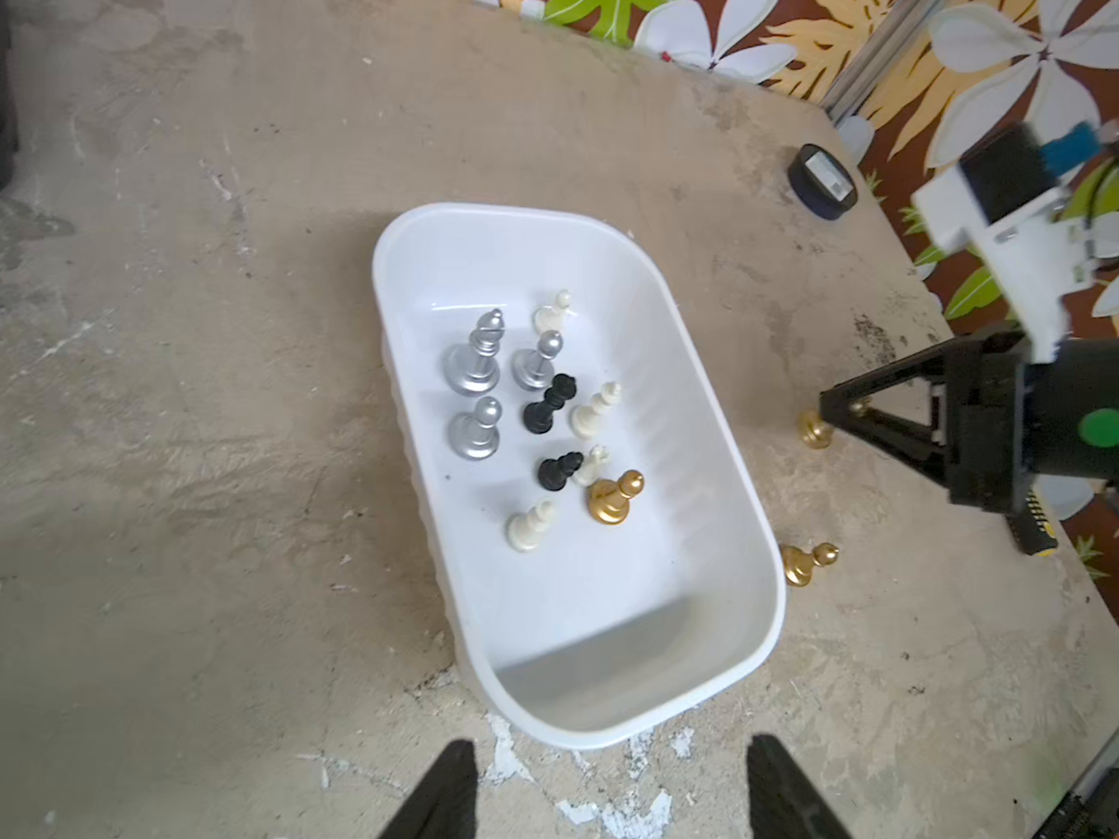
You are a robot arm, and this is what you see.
Give me a length estimate for the white tub.
(A) 24.6 centimetres
(B) 14.9 centimetres
(C) 67.3 centimetres
(D) 40.7 centimetres
A
Depth reading at the white tub?
(A) 29.5 centimetres
(B) 44.2 centimetres
(C) 66.3 centimetres
A
